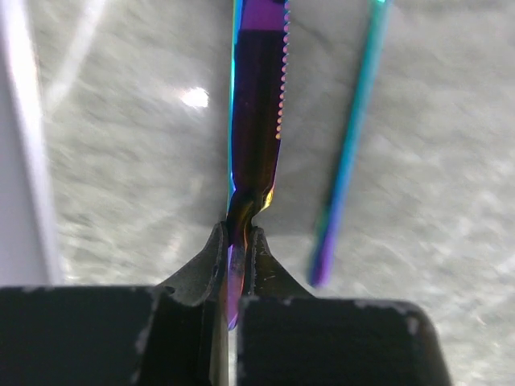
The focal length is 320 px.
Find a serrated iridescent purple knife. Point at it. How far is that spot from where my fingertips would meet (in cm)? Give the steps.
Where the fingertips would meet: pixel (243, 232), depth ≈ 14.9 cm
Serrated iridescent purple knife: pixel (260, 38), depth ≈ 9.6 cm
Forward = object depth - fingertip depth = 9.6 - 14.9 = -5.3 cm
Right of the fingertips ≈ 0.7 cm
Down from the fingertips ≈ -6.6 cm
Straight-line distance = √(forward² + right² + down²) = √((-5.3)² + 0.7² + (-6.6)²) = 8.5 cm
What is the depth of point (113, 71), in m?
0.112
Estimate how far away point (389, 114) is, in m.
0.118
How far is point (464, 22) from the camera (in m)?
0.100
